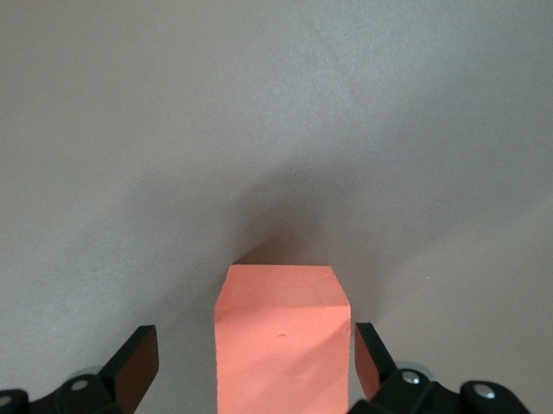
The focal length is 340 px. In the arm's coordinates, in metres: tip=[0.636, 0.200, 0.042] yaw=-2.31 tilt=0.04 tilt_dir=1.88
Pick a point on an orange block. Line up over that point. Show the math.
Orange block: pixel (282, 316)
Going straight down, the gripper lands at: (256, 329)
Offset right in the image: about 0.013 m
Offset up in the image: about 0.011 m
Image right, in the arm's axes = (cos(yaw), sin(yaw)) = (cos(-2.31), sin(-2.31)) = (-0.674, -0.739)
Image up, in the arm's axes = (-sin(yaw), cos(yaw)) = (0.739, -0.674)
Move = offset right * image right + offset up * image up = 0.013 * (-0.674, -0.739) + 0.011 * (0.739, -0.674) = (-0.001, -0.017) m
New position = tip + move = (0.636, 0.200) + (-0.001, -0.017) = (0.635, 0.183) m
Distance to move = sqrt((-0.001)^2 + (-0.017)^2) = 0.017 m
Lined up already (within 0.02 m)? 0.017 < 0.02, so yes
